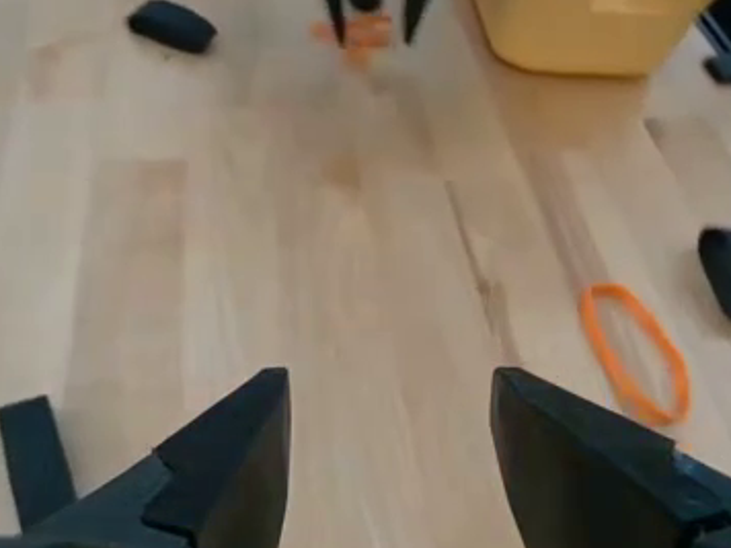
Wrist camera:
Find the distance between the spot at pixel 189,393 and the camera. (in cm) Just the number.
27.1

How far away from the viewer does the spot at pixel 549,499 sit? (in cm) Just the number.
8.6

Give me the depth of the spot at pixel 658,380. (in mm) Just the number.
308

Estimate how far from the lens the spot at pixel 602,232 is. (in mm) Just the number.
362

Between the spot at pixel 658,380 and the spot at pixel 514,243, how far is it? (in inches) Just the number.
3.8

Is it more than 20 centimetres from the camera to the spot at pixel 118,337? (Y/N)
Y

